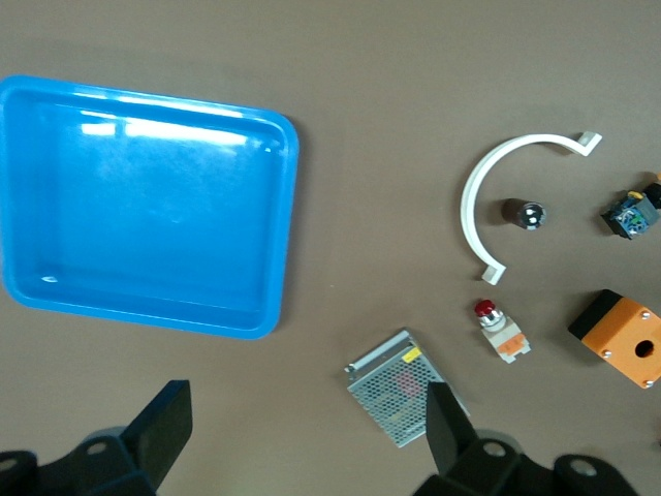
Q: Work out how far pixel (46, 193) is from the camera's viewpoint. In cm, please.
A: 47.5cm
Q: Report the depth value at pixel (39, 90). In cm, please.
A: 41.9cm
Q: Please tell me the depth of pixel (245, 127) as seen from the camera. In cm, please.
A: 44.2cm
